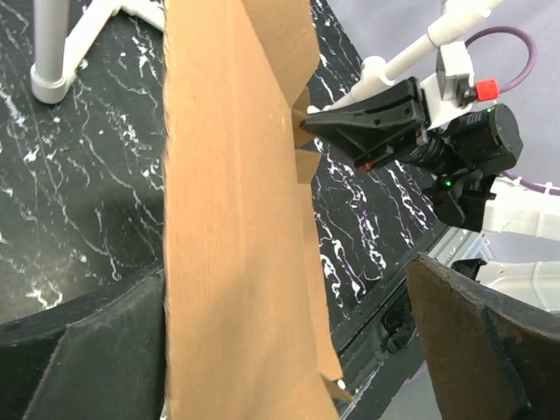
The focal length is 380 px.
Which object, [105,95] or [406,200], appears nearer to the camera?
[105,95]

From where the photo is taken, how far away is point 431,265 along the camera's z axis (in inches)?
4.84

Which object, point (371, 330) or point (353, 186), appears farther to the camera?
point (353, 186)

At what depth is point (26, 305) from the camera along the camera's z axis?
1.339ft

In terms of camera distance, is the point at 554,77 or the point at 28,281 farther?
the point at 554,77

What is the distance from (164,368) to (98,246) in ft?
1.25

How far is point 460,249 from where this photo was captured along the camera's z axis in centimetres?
79.7

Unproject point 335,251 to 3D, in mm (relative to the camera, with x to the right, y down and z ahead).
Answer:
(94, 70, 629)

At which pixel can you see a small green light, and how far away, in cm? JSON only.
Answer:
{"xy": [447, 184], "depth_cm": 45.8}

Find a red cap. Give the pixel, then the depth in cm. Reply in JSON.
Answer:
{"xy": [486, 88], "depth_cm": 34.1}

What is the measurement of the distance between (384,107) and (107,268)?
0.36 metres

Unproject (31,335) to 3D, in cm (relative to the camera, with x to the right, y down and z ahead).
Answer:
(-4.4, 2.2, 7.0)

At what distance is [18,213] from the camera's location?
0.43 m

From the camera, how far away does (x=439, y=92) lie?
38.0 centimetres

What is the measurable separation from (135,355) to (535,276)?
1.803 feet

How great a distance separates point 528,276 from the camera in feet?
1.63

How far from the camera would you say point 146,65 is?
0.56 m

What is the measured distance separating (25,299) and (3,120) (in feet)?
0.67

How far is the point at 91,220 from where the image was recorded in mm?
462
